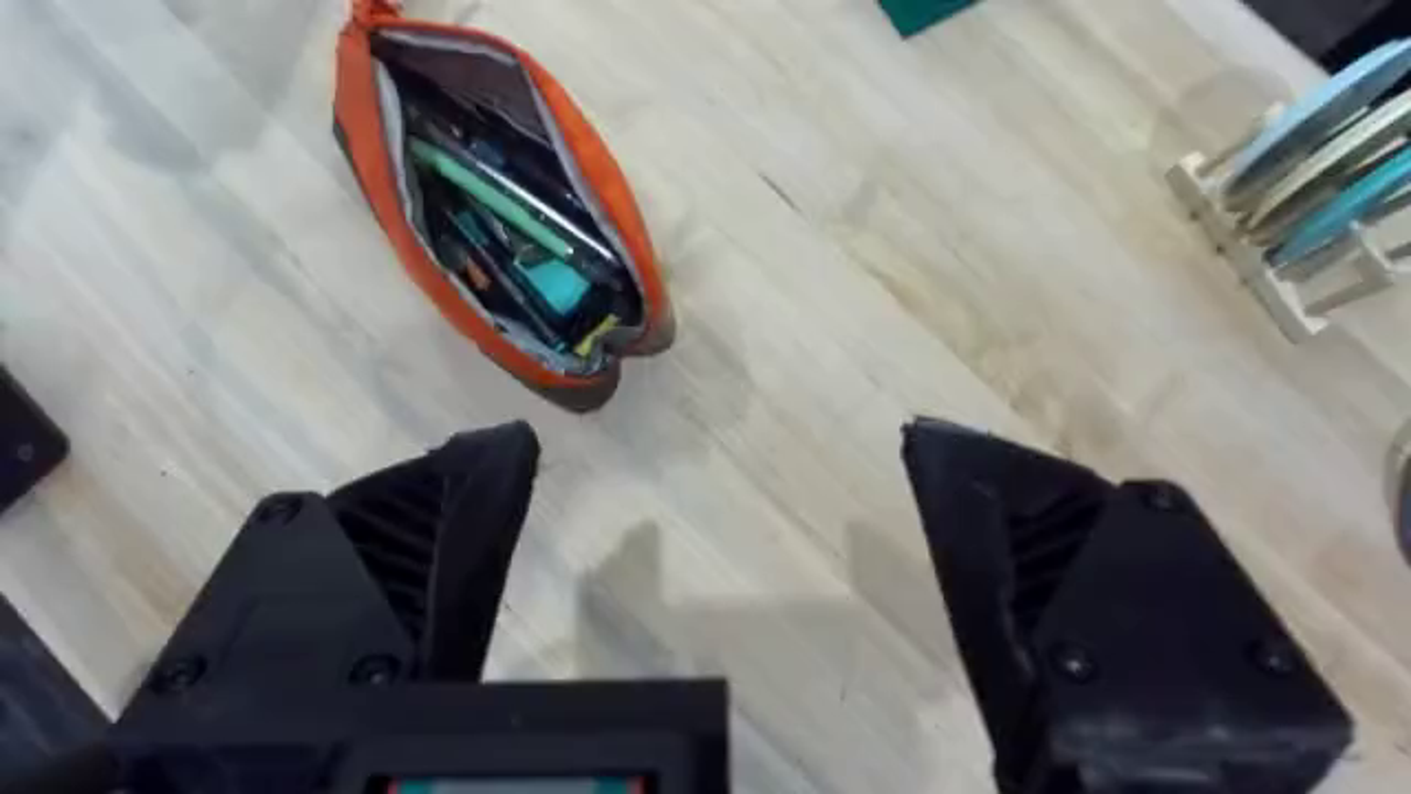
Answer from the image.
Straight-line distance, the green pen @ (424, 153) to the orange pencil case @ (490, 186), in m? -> 0.040
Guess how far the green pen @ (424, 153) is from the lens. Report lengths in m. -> 0.427
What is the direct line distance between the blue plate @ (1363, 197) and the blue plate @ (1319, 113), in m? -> 0.046
